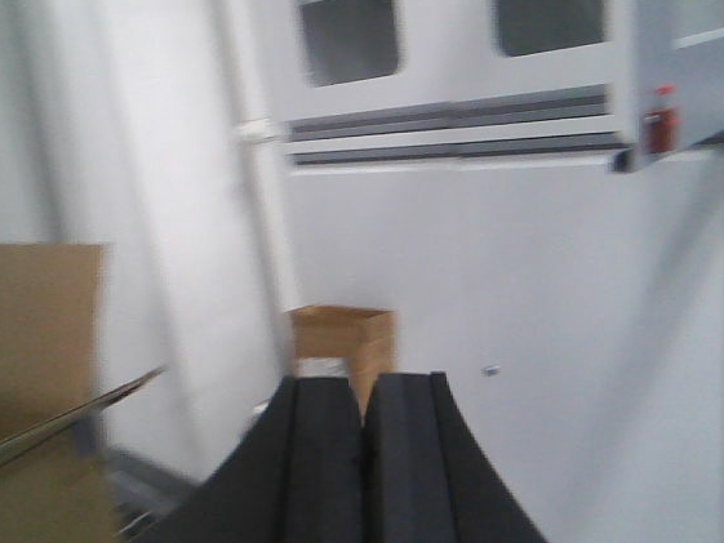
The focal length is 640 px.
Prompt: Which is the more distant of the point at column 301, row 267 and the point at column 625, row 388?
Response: The point at column 301, row 267

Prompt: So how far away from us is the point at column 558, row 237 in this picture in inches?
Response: Roughly 41 in

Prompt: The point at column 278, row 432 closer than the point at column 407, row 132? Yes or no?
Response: Yes

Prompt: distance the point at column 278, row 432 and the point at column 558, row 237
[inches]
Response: Roughly 40 in

